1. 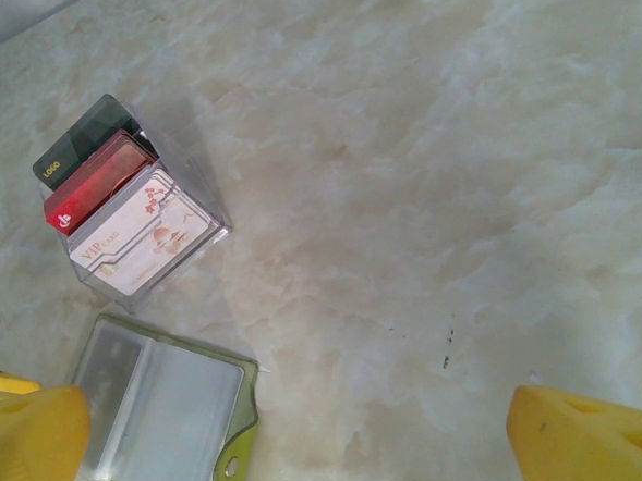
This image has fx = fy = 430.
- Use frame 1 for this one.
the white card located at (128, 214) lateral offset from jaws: left by 115mm
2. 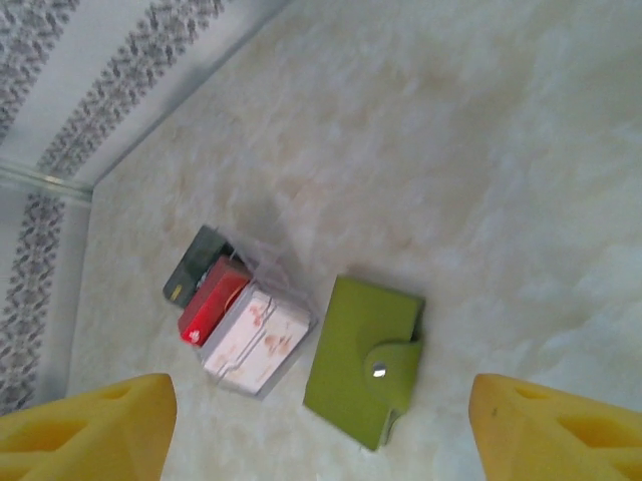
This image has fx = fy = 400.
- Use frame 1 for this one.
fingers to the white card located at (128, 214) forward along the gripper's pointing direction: 206mm
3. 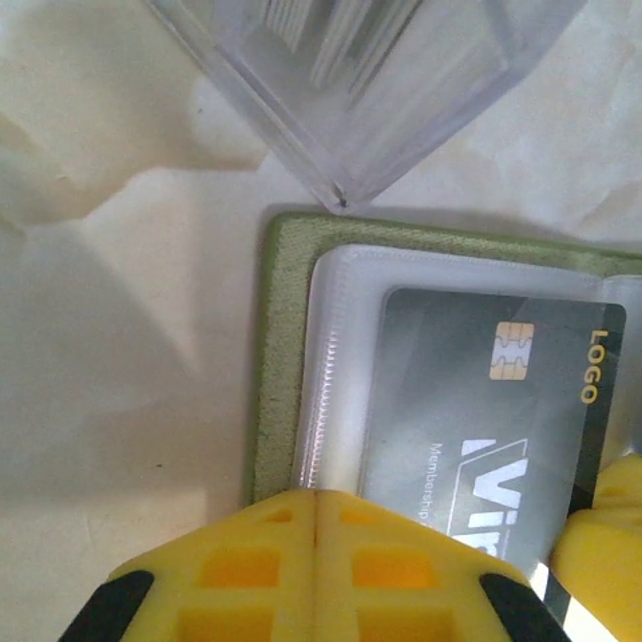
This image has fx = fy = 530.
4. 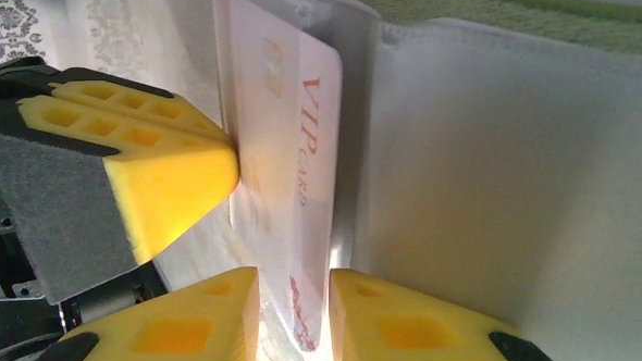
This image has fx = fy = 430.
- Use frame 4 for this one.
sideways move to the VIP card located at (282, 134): left by 3mm
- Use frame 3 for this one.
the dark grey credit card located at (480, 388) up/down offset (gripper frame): up by 18mm
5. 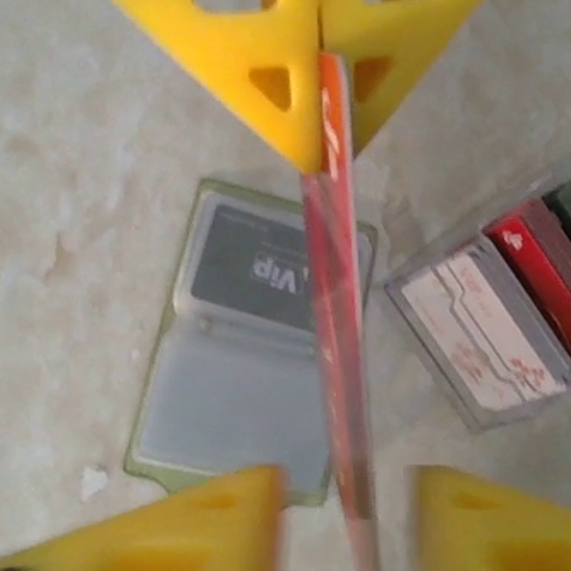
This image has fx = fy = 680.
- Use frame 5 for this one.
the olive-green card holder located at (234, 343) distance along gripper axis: 226mm
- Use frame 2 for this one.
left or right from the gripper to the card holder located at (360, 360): right
